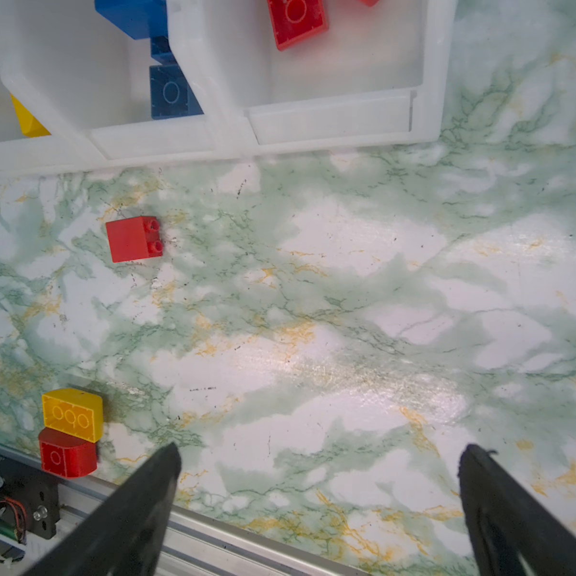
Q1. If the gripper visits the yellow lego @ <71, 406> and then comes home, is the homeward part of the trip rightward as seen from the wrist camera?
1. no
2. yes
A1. 2

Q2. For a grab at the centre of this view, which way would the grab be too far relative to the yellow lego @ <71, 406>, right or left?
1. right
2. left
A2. 1

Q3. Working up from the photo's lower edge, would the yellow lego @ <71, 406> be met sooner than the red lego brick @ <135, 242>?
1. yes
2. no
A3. 1

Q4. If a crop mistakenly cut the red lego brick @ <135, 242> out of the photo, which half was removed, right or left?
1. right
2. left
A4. 2

